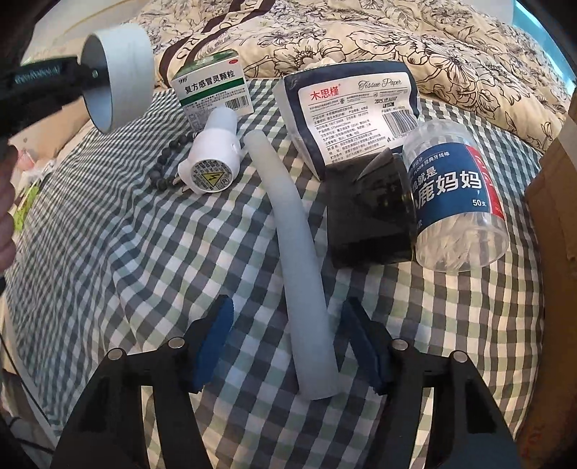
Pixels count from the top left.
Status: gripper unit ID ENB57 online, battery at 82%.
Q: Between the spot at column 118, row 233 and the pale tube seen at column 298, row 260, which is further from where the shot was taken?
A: the spot at column 118, row 233
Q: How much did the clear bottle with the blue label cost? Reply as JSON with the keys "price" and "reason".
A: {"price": null, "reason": "I can't tell what the bottle cost from the photo."}
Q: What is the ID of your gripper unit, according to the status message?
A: The gripper unit ID is ENB57.
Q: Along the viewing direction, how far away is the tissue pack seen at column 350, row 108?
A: approx. 5.4 inches
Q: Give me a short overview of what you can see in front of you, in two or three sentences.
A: Several small items, including a packet of tissues, a clear bottle with a blue label, a black box and a long pale tube-like object, are lying on a dark and white checked cloth. Two dark gripper fingers reach in from the bottom, and another black device holding a pale round object comes in from the upper left. Behind the items there is fabric with a floral pattern.
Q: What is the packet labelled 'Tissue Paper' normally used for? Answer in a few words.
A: Wiping hands, faces or spills
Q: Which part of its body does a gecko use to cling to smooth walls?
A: A gecko clings to smooth walls with the tiny hairs on its toe pads.
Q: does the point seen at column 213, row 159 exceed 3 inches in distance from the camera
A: yes
